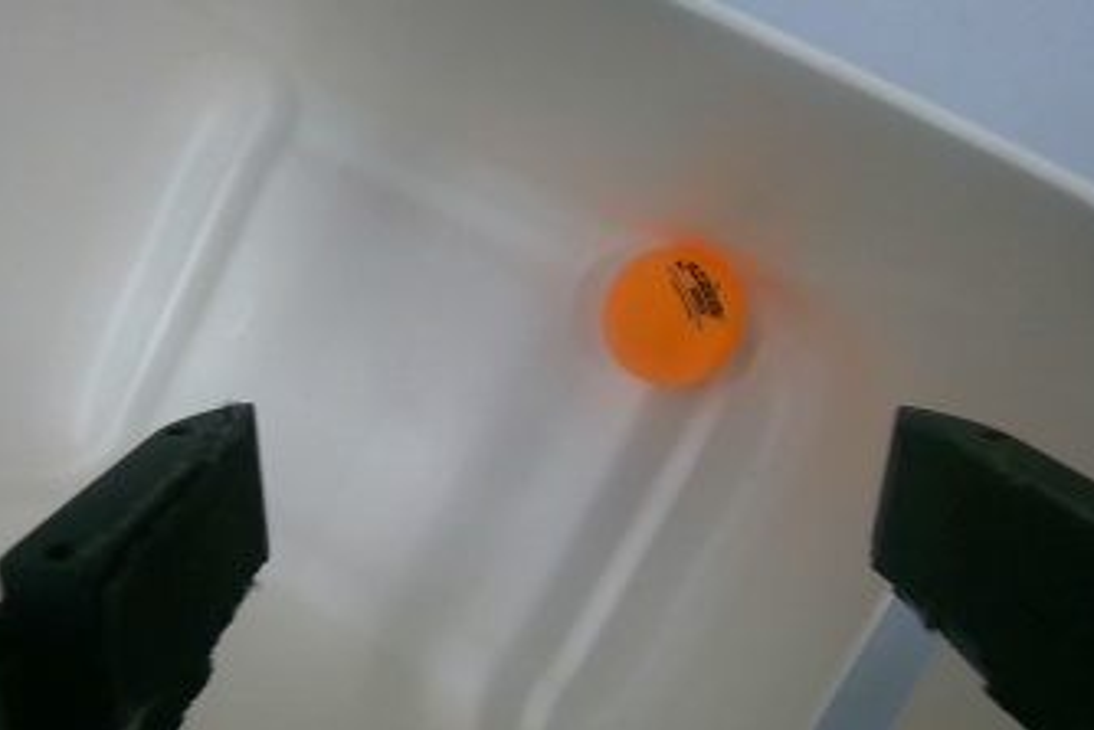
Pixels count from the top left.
**Question:** Any idea how wide the orange ball is? Spell it out.
**Answer:** four centimetres

**Question:** At what distance from the camera does the bin appear? Spell it out.
**Answer:** twenty-five centimetres

**Question:** What's the camera's distance to the orange ball? Spell it out.
**Answer:** twenty-two centimetres

